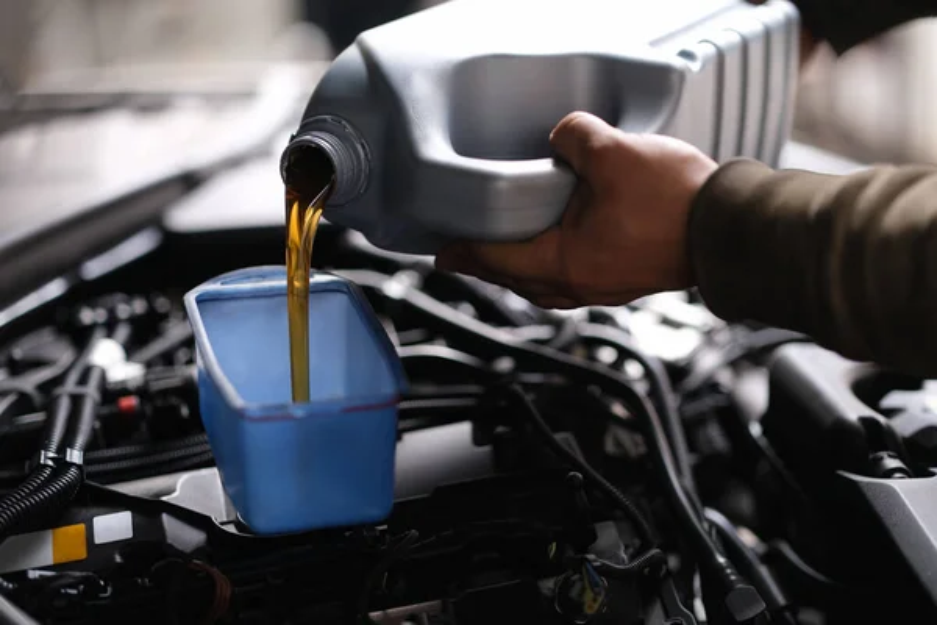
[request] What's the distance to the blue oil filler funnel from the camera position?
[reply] Roughly 84.5 cm.
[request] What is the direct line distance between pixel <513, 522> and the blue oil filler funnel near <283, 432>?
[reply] Roughly 17.7 cm.
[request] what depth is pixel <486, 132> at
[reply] Roughly 98.6 cm.
